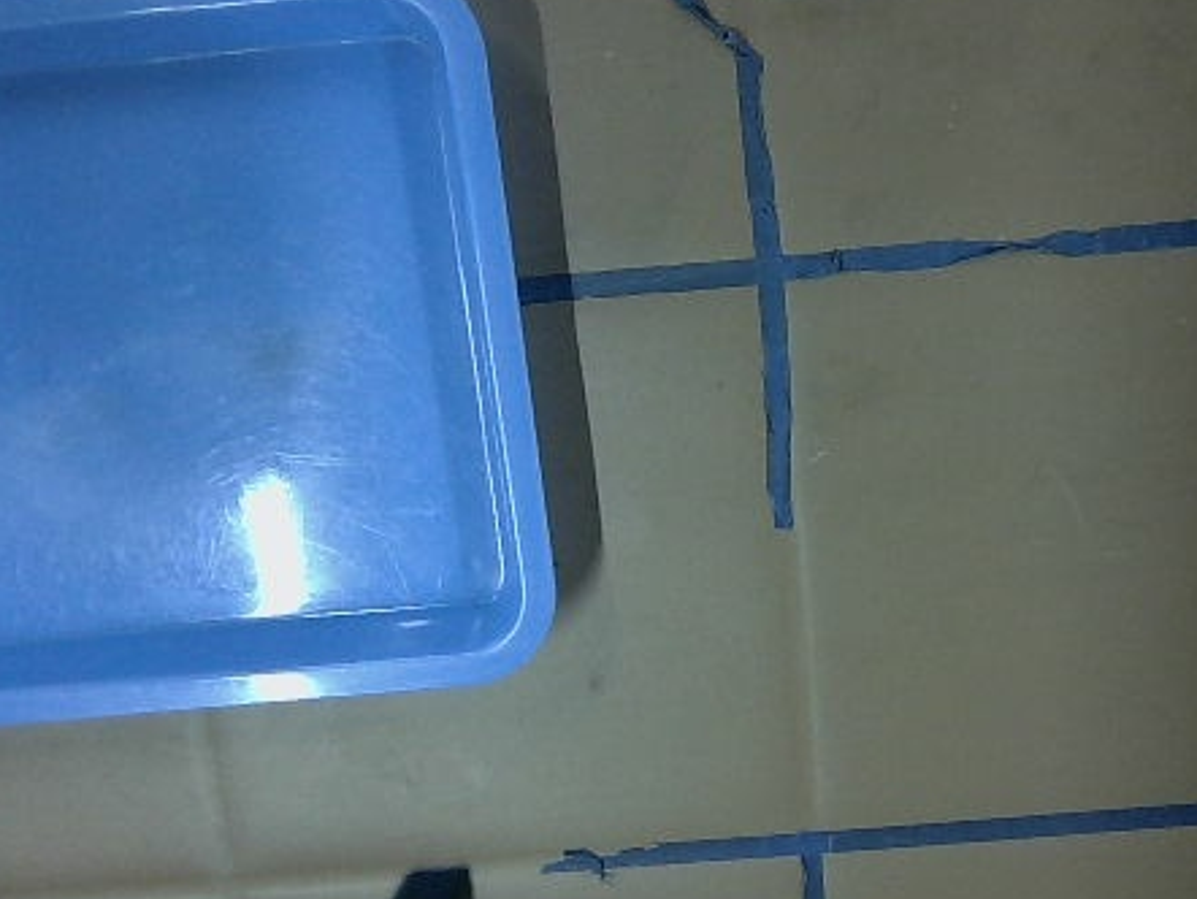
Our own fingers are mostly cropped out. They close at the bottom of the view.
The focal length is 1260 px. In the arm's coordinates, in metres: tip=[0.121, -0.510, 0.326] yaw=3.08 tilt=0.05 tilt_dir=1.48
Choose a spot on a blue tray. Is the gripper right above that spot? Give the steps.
Blue tray: at (215, 442)
Spot straight below the gripper: (792, 450)
Offset right in the image ≈ -0.222 m
Offset up in the image ≈ 0.008 m
Image right, in the arm's axes = (cos(yaw), sin(yaw)) = (cos(3.08), sin(3.08)) = (-0.998, 0.062)
Image up, in the arm's axes = (-sin(yaw), cos(yaw)) = (-0.062, -0.998)
Move = offset right * image right + offset up * image up = -0.222 * (-0.998, 0.062) + 0.008 * (-0.062, -0.998) = (0.221, -0.022) m
New position = tip + move = (0.121, -0.510) + (0.221, -0.022) = (0.342, -0.532) m
Length of the move = sqrt(0.221^2 + (-0.022)^2) = 0.222 m
Lined up (within 0.02 m)? 0.222 >= 0.02, so no
